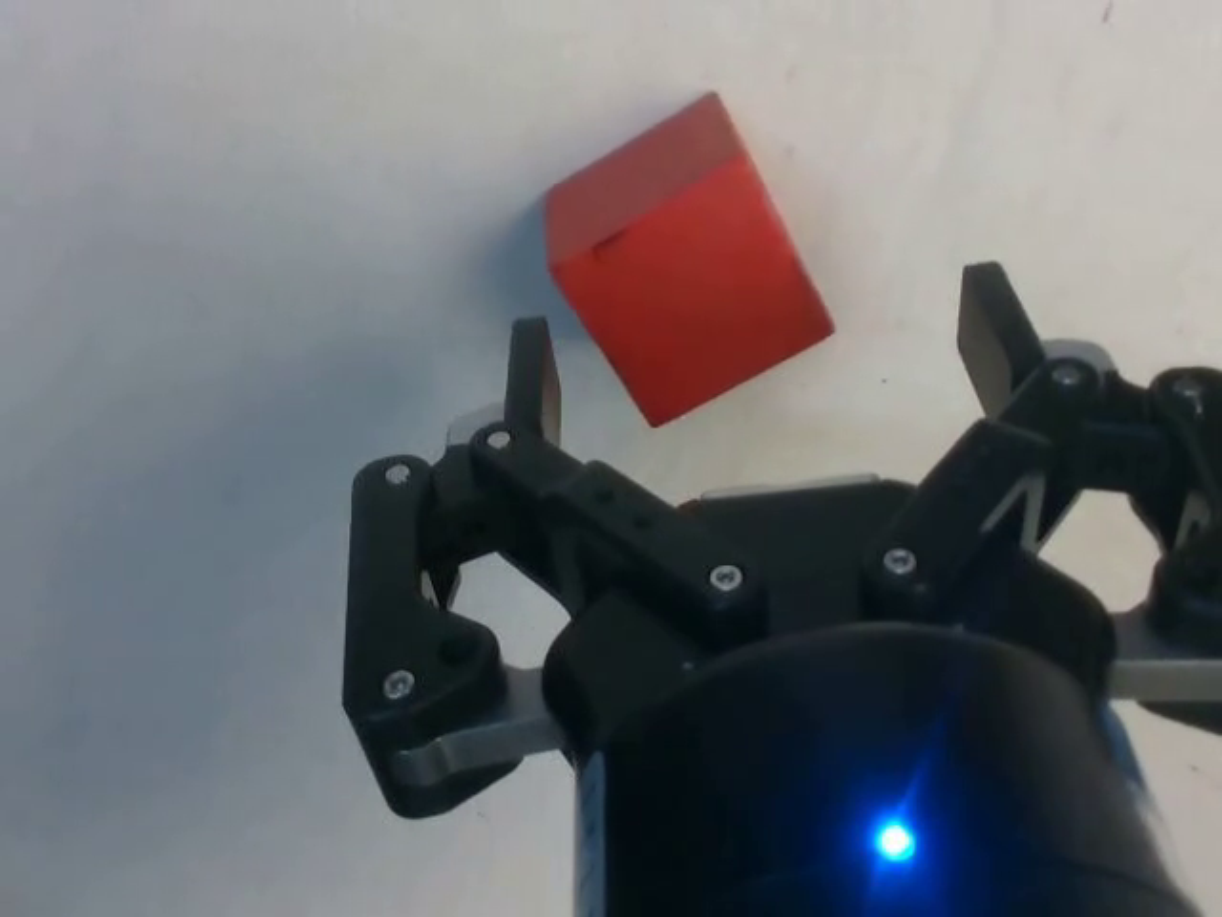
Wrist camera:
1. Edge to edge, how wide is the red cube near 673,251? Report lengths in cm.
About 4.9 centimeters
